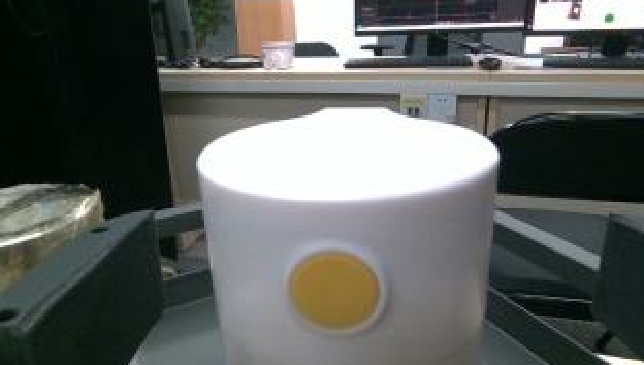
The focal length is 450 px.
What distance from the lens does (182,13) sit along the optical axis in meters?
1.916

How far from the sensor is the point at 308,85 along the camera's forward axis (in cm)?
152.7

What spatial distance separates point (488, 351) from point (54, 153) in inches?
54.98

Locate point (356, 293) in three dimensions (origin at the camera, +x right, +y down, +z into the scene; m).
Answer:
(0.006, 0.020, 0.081)

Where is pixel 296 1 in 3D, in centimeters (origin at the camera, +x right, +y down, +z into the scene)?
(-22.6, -161.3, 405.7)

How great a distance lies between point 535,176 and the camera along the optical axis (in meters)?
0.803

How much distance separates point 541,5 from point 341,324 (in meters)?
1.681

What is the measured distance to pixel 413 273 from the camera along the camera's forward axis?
8.2cm

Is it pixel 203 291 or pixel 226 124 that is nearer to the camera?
pixel 203 291

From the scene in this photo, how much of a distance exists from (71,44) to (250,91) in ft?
1.833

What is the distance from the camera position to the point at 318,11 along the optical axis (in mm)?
3995

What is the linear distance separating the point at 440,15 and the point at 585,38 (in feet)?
1.646

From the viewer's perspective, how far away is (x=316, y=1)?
156.60 inches

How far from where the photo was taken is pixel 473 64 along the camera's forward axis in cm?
148.4

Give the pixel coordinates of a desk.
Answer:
[457,73]

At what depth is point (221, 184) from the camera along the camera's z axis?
8.3 centimetres

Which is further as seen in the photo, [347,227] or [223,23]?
[223,23]

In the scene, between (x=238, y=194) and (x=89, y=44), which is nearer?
(x=238, y=194)
